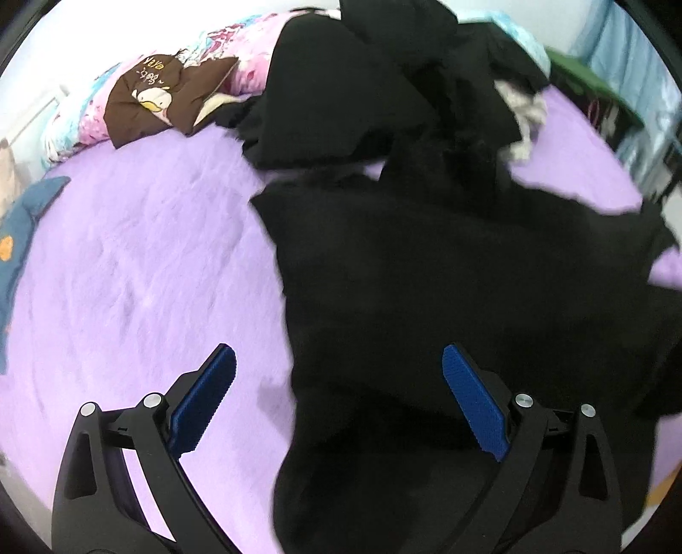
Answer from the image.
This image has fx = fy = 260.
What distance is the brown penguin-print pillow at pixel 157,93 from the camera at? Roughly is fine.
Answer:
42 centimetres
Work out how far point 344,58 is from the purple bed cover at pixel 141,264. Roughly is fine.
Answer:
36 centimetres
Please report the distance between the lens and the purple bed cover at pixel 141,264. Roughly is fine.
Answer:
29 centimetres
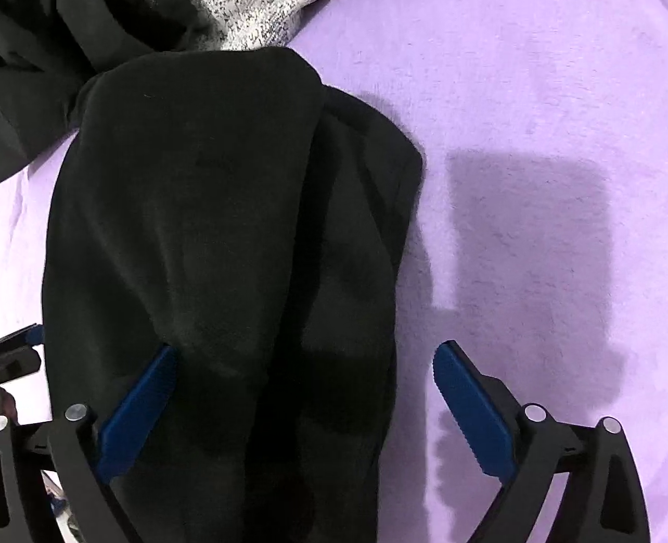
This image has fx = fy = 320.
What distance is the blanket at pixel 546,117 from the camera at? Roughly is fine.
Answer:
13 centimetres
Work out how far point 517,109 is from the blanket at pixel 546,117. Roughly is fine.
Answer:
2 centimetres
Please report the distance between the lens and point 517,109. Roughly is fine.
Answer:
14 centimetres
